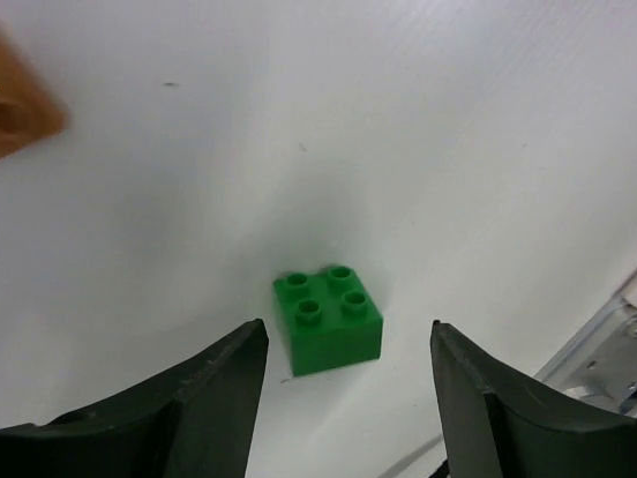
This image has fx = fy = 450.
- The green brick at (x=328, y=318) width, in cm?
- 3.1 cm.
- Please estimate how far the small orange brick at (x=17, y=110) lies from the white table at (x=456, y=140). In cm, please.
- 12.2 cm.
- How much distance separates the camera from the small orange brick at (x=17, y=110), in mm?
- 102 mm.
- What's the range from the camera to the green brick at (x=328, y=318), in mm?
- 149 mm.
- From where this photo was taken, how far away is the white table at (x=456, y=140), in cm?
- 15.5 cm.
